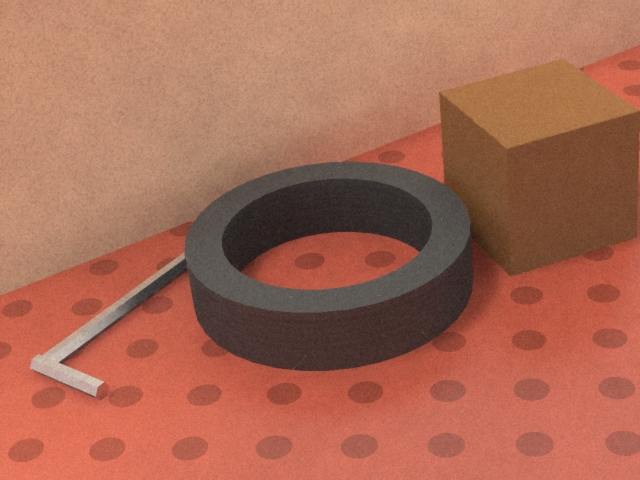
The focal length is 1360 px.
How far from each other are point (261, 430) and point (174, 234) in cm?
13.3

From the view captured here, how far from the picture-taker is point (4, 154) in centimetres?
49.5

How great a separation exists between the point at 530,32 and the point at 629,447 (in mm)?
255

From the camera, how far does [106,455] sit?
1.414ft

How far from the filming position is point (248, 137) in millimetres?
551

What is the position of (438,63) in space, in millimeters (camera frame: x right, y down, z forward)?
(51, -77, 590)

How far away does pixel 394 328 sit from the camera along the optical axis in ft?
1.49

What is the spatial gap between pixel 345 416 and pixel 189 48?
0.541ft

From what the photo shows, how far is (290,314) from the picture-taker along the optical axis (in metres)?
0.45

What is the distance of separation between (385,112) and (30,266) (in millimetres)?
166

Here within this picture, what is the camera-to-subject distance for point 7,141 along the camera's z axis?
1.619 ft

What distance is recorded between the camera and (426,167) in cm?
57.1

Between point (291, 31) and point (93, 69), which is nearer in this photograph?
point (93, 69)

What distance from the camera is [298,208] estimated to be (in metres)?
0.53

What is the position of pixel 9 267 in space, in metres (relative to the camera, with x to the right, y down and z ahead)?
(-0.118, 0.010, 0.515)

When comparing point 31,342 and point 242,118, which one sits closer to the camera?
point 31,342

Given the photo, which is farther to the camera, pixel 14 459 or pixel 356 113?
pixel 356 113
